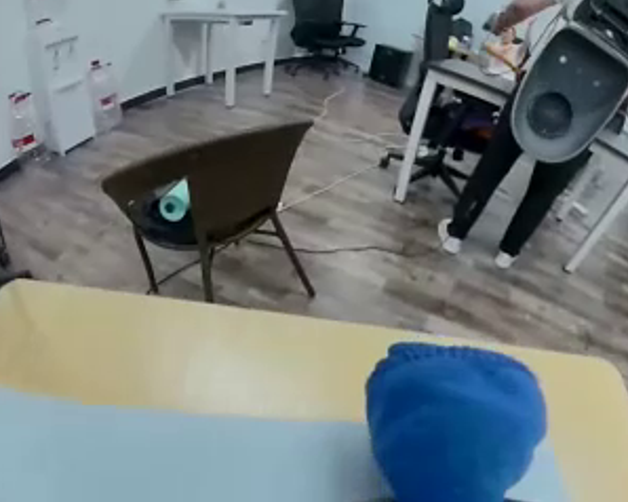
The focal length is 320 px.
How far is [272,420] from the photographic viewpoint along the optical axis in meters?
0.182

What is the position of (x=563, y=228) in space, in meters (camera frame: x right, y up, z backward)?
(1.798, 0.275, -1.918)

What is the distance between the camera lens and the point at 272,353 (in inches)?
8.88

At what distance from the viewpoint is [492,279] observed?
1.408 metres

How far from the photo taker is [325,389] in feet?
0.661

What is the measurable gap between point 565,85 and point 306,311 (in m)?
1.248

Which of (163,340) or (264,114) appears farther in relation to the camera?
(264,114)

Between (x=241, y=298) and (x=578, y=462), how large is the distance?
1.215 m

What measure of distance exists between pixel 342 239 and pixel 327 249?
107mm

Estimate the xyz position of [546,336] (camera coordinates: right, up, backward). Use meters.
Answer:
(1.021, -0.350, -1.123)

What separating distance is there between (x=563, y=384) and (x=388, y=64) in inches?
195.67

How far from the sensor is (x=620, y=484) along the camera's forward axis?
111mm

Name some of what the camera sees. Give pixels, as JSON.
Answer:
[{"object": "sheet", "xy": [95, 460]}, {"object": "cloth", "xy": [449, 429]}]

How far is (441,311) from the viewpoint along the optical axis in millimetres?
1234

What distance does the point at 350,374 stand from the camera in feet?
0.690

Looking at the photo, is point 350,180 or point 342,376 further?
point 350,180

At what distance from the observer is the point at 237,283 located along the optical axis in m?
1.322
